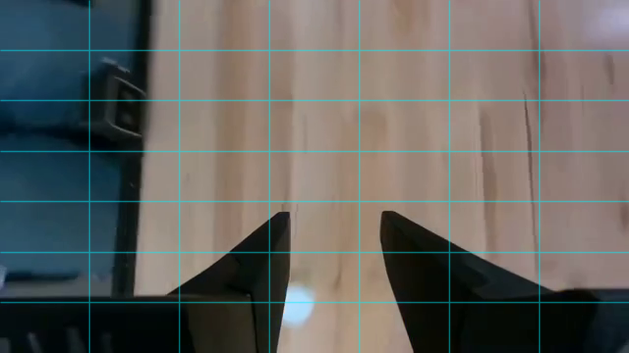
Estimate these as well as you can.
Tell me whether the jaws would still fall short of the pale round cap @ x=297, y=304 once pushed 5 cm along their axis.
Yes
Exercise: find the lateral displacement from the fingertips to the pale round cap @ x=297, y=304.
I'd say 2.3 cm to the left.
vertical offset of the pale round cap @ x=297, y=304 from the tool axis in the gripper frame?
Nudge it 15.4 cm down.
